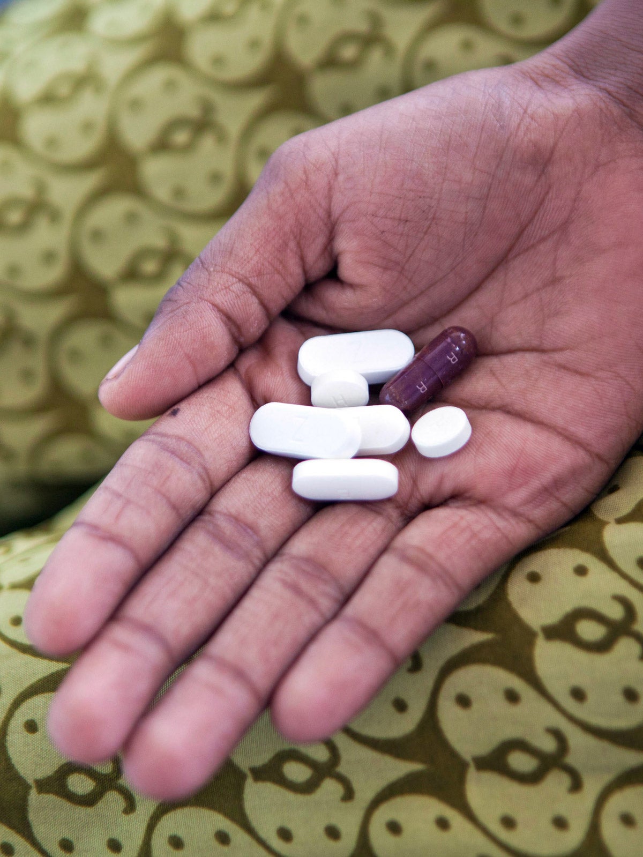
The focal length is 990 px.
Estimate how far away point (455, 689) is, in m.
0.133
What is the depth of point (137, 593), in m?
0.128
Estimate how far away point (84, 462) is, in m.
0.194
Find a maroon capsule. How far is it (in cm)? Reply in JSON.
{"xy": [431, 369], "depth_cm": 15.5}
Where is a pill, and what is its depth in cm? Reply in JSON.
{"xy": [356, 354], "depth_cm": 16.1}
